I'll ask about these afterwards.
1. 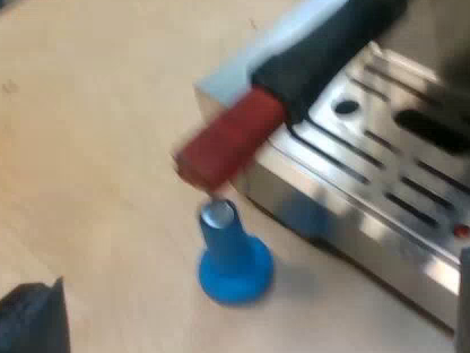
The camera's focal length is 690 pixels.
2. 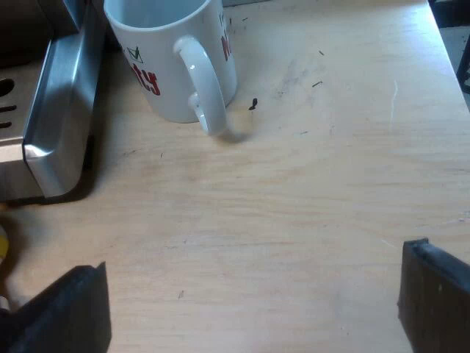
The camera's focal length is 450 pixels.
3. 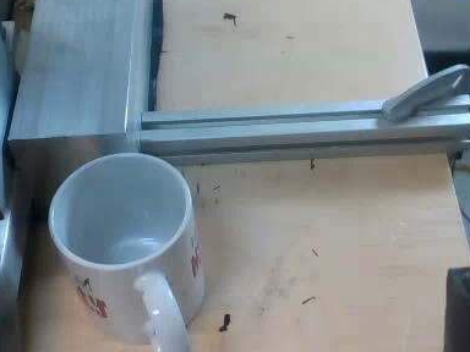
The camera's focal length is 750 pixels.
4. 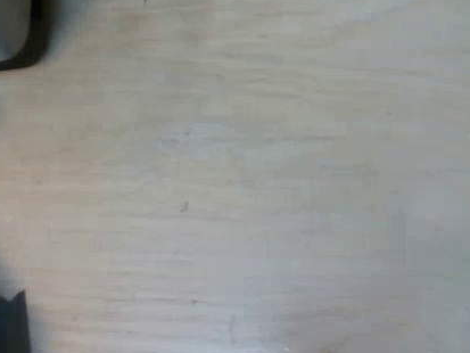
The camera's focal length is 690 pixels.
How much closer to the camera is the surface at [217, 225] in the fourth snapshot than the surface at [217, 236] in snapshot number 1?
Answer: 0.089 meters
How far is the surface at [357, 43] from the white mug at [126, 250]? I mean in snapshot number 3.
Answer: approximately 0.281 meters
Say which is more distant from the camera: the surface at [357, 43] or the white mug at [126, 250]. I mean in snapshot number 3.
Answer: the surface at [357, 43]
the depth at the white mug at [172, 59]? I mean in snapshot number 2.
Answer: approximately 0.309 meters
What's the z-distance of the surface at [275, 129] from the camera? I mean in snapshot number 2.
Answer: approximately 0.356 meters
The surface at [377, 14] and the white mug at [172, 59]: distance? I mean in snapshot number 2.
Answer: approximately 0.208 meters
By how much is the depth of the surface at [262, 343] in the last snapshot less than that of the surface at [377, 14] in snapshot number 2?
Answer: 0.109 meters
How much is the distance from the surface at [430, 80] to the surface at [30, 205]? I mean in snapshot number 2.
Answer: approximately 0.328 meters
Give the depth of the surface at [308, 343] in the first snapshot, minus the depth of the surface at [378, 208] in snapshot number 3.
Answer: -0.099 meters
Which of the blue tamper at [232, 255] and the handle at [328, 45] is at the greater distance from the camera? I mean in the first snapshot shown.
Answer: the blue tamper
